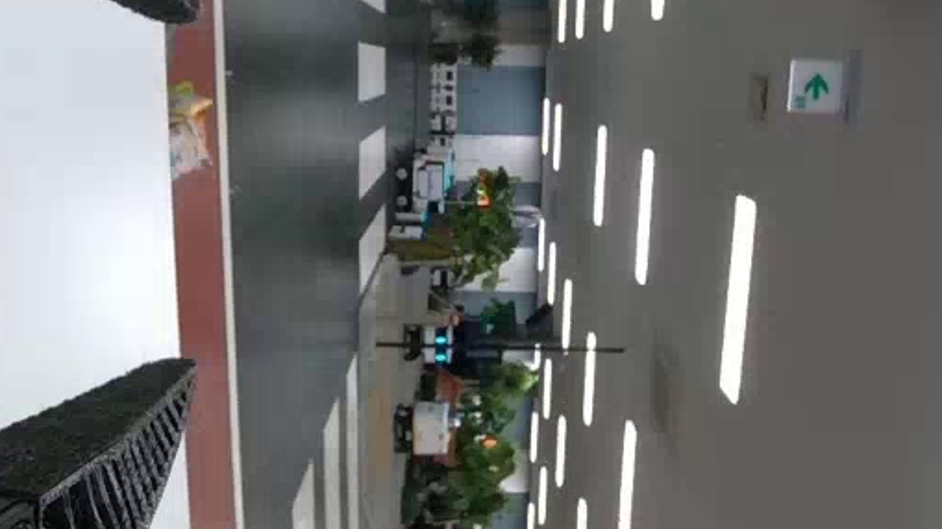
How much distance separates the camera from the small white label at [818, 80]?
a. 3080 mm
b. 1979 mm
a.
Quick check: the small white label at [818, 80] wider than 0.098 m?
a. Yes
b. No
a.
